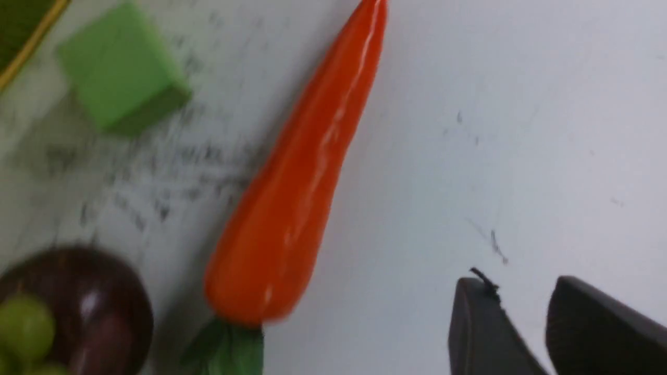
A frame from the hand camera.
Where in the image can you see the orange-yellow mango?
I can't see the orange-yellow mango here.
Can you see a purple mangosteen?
yep
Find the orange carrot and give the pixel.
(x=297, y=176)
